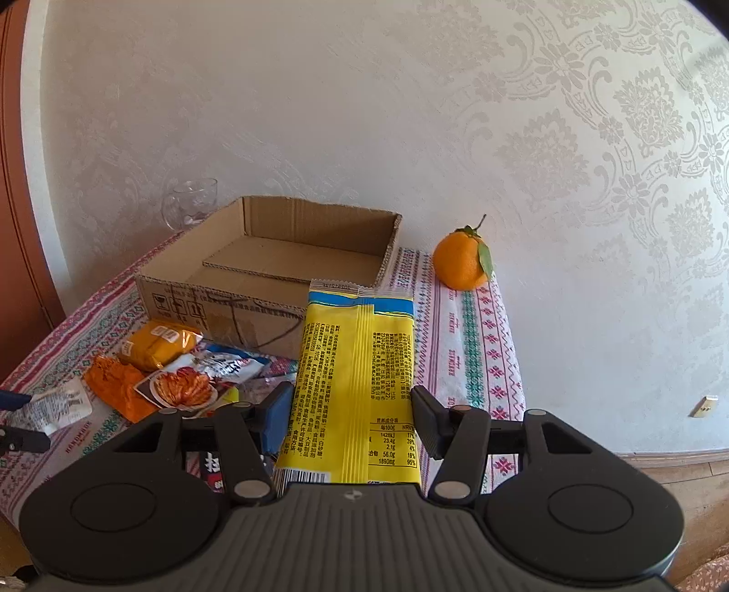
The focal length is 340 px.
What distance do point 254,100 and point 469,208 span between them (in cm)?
38.3

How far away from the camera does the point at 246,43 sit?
391 millimetres

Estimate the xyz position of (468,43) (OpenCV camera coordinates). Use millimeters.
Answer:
(160, -376, 341)

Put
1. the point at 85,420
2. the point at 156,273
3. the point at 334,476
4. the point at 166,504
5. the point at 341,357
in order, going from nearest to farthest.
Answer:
the point at 166,504
the point at 334,476
the point at 341,357
the point at 85,420
the point at 156,273

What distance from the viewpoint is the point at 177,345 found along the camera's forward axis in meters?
0.300

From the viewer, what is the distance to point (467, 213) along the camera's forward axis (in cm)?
48.9

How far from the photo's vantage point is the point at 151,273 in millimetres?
334

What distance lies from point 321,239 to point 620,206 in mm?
502

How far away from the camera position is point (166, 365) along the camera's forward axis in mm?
283

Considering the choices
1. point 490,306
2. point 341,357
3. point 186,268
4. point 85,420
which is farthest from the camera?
point 490,306

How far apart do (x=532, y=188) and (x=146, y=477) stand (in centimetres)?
54.7

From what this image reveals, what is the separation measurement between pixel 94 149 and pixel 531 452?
0.885 m

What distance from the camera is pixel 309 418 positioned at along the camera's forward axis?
0.123 meters

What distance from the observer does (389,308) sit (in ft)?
0.508

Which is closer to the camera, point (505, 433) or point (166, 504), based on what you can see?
point (166, 504)

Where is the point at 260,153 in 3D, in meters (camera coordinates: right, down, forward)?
(-0.153, -0.262, 0.499)

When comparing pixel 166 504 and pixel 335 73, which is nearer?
pixel 166 504

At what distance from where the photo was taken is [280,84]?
1.402 ft

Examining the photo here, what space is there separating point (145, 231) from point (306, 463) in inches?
28.32

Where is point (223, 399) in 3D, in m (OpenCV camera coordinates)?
(-0.104, 0.070, 0.252)

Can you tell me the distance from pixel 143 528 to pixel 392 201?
1.703 ft

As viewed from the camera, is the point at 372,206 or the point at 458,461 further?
the point at 372,206

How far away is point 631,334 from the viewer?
0.519 m
